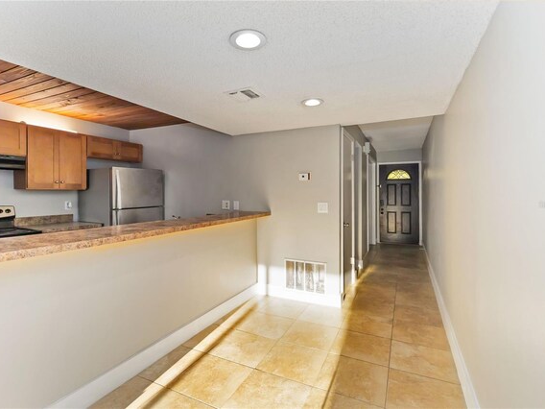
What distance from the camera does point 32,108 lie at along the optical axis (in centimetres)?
361

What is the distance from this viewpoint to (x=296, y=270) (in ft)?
11.9

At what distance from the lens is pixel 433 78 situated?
2.03m

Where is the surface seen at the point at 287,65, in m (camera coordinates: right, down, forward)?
(0.09, -0.86, 1.81)

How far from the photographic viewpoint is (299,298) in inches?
141

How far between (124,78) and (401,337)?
10.1ft

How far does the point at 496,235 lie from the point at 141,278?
2.17 metres

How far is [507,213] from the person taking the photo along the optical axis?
118cm

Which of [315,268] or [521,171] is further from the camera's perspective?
[315,268]

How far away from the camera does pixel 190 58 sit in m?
1.70

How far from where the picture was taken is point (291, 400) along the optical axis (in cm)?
184

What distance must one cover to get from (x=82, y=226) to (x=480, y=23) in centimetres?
430

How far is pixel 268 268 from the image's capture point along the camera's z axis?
12.3 ft

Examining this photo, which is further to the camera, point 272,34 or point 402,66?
point 402,66

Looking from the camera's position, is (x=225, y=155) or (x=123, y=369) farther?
(x=225, y=155)

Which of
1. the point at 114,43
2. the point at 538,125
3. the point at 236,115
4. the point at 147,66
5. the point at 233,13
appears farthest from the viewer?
the point at 236,115

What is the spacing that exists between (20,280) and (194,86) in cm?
160

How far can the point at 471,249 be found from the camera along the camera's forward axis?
5.79ft

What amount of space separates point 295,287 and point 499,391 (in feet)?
8.09

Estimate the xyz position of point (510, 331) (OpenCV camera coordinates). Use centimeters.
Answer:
(92, 49, 114)

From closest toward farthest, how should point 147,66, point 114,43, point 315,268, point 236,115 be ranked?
1. point 114,43
2. point 147,66
3. point 236,115
4. point 315,268

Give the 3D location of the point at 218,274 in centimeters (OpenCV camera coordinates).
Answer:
(-57, 73, 303)

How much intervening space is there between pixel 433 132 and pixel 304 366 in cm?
346
